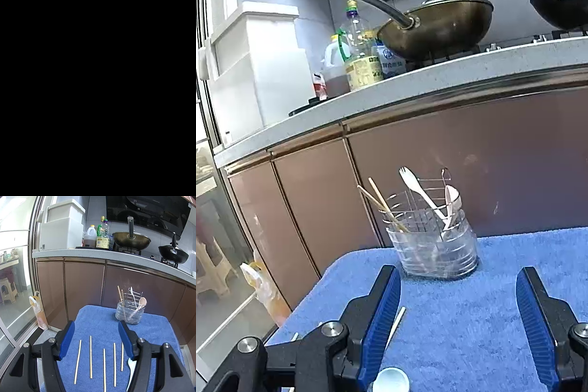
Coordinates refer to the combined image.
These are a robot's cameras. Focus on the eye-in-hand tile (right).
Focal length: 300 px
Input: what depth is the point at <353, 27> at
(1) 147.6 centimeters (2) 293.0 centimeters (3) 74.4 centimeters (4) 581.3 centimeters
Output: 3
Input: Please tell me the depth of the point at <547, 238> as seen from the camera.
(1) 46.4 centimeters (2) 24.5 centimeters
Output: 1
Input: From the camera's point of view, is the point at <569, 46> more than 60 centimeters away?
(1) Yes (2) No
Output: 2
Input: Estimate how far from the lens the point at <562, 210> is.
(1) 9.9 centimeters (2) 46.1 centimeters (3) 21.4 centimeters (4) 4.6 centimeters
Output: 2
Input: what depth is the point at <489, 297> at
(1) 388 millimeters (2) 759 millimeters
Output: 1
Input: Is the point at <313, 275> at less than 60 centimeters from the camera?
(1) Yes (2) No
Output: 2
